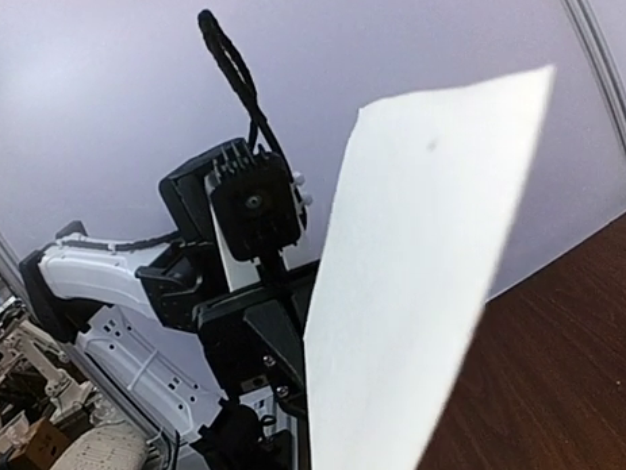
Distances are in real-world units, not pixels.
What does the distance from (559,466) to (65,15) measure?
2.790 feet

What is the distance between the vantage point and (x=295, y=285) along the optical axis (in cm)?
23.7

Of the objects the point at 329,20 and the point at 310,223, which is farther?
the point at 310,223

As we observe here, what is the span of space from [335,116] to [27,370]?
13.190 ft

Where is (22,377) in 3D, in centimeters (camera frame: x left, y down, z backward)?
(255.1, 119.5, -331.6)

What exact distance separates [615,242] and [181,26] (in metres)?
0.711

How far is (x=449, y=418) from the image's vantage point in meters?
0.516

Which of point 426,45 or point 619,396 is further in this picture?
point 426,45

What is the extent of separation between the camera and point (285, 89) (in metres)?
0.620

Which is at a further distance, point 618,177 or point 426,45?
point 618,177

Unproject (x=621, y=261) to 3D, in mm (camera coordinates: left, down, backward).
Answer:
(-439, 31, -552)

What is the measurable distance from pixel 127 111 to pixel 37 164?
0.178 metres

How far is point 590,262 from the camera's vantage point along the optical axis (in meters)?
0.597

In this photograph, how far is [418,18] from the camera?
597 mm

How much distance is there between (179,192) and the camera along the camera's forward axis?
0.302m

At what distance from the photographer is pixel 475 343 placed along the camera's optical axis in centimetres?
60.7

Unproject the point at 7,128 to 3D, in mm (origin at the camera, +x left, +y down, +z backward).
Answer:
(486, -176, -609)

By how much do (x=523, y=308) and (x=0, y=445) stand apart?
329.0 cm

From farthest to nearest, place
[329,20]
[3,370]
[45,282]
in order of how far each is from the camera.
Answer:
[3,370], [329,20], [45,282]

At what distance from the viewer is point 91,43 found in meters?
0.582

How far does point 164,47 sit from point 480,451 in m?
0.658

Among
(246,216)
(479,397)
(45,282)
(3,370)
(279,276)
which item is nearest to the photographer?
(246,216)

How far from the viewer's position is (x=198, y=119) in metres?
0.627
